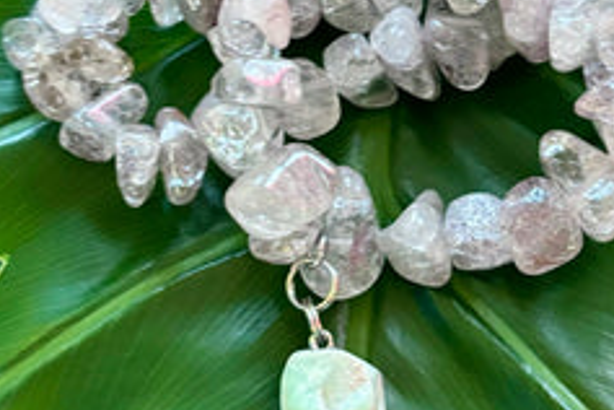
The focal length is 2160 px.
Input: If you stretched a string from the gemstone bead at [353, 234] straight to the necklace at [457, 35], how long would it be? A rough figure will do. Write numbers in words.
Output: Three centimetres.
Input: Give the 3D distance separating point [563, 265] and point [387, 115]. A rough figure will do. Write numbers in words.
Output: Three centimetres.
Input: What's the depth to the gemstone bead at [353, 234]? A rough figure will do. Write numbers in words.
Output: Twenty-eight centimetres.
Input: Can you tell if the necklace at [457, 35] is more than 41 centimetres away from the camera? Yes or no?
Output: No.
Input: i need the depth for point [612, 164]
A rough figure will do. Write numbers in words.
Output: Twenty-eight centimetres.
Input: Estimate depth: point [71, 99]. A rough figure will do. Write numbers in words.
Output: Twenty-eight centimetres.
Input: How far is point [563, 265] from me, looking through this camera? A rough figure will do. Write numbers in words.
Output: Twenty-eight centimetres.
